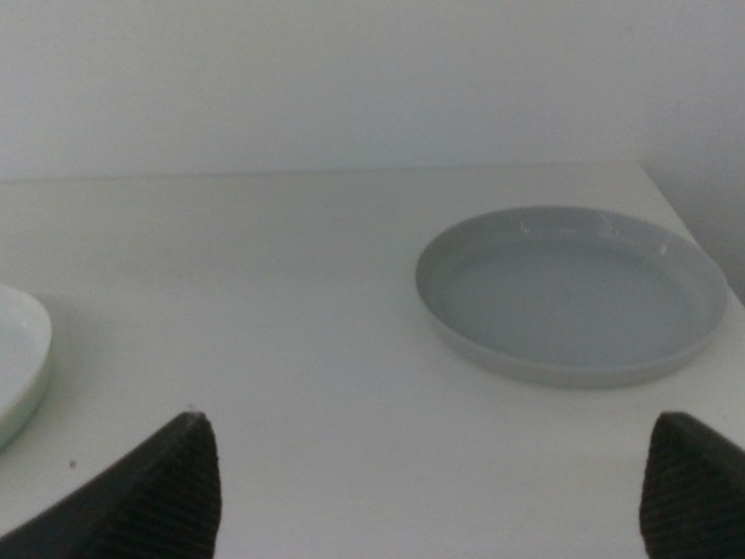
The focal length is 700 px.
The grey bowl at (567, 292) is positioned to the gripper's right.
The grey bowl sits 0.441 m from the camera.
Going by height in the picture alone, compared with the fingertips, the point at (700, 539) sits lower.
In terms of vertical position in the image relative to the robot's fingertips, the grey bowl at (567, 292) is further up.
